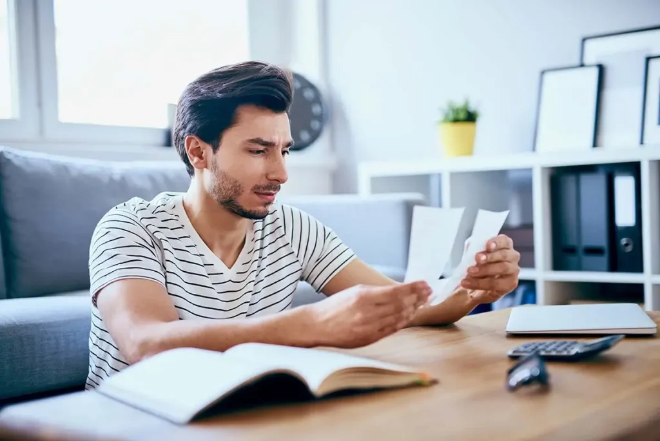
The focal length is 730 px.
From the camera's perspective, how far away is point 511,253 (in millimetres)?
1271

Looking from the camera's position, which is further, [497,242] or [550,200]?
[550,200]

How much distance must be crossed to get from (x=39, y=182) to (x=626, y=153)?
1.70 metres

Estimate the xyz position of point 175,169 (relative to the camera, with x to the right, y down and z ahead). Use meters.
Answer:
(-0.47, -0.16, 2.25)

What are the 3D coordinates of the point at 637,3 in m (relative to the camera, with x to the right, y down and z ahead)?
(1.08, -0.76, 2.58)

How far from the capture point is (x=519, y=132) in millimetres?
2895

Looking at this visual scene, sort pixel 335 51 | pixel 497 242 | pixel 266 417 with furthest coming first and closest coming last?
1. pixel 335 51
2. pixel 497 242
3. pixel 266 417

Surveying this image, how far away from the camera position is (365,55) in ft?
11.1

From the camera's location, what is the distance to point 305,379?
2.46 ft

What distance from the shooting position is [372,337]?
3.09ft

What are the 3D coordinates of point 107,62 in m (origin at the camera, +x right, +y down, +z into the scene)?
(-0.84, -0.60, 2.78)

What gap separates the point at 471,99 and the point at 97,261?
2109 millimetres

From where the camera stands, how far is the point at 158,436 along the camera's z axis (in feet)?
2.17

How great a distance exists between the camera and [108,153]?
8.60ft

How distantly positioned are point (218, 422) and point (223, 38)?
276 centimetres

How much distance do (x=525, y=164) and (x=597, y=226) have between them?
0.31 metres

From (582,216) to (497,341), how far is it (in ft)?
4.60

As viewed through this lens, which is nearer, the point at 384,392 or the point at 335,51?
the point at 384,392

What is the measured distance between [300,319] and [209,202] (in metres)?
0.56

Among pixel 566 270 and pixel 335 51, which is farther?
pixel 335 51

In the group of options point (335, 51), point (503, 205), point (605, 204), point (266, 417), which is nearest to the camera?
point (266, 417)

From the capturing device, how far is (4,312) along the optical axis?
1491mm

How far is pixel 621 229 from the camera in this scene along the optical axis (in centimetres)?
233
